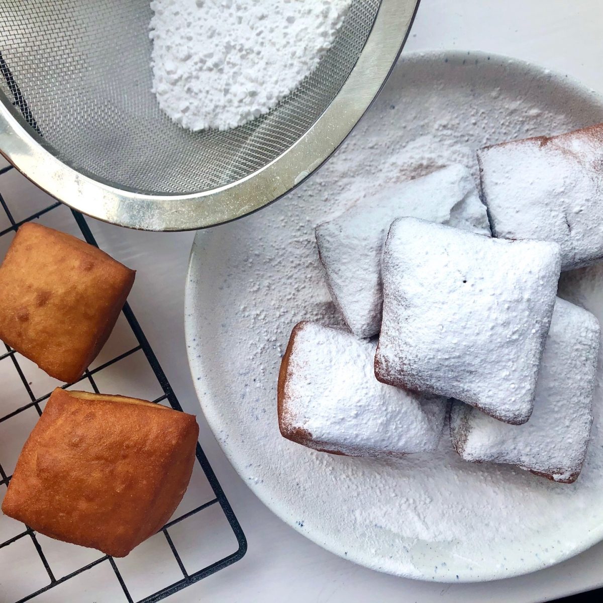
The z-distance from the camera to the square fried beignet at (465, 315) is 32.3 centimeters.
